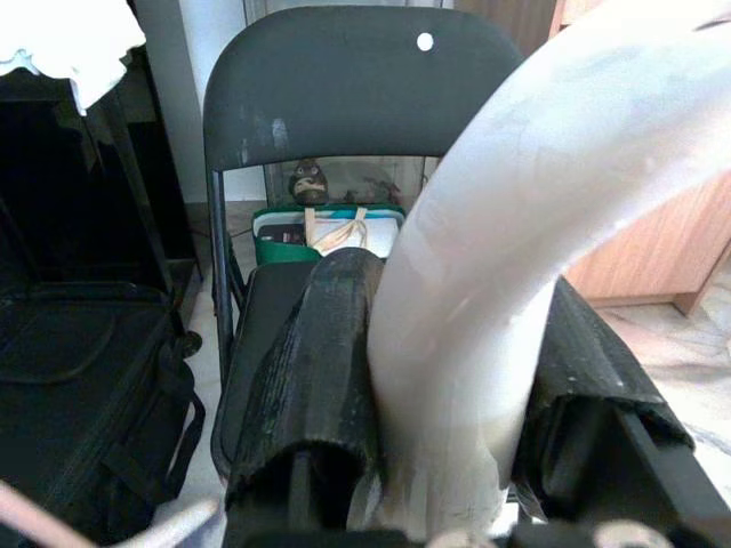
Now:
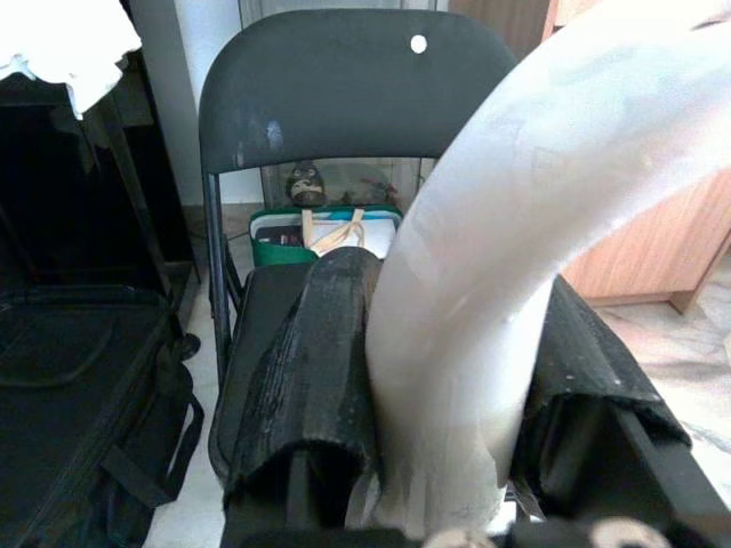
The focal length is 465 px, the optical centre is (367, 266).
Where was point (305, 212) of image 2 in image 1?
[308, 211]
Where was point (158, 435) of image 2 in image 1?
[159, 433]
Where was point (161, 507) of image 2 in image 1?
[162, 505]
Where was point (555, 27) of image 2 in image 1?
[562, 26]
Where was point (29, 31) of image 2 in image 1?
[33, 26]
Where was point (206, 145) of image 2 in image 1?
[210, 142]
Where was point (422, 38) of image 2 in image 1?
[428, 35]
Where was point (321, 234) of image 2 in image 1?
[324, 233]
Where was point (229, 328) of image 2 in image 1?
[231, 326]
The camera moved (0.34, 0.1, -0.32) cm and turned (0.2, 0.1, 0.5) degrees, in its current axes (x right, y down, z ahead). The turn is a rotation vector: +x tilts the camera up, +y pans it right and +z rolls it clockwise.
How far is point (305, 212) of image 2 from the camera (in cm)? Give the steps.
Match in image 1: (308, 211)
Lens distortion: small
Corrected for the turn = (308, 211) rotated by (-0.2, -0.1, -0.5) degrees = (307, 213)
Disparity in x = 307 - 305 = 2 px, too small to triangulate
Depth by eye ≈ 109.0 cm
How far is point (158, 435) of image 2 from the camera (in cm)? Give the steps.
Match in image 1: (159, 433)
Lens distortion: small
Corrected for the turn = (159, 433) rotated by (-0.2, -0.1, -0.5) degrees = (159, 437)
Disparity in y = 437 - 435 = 2 px, too small to triangulate
Depth by eye ≈ 79.0 cm
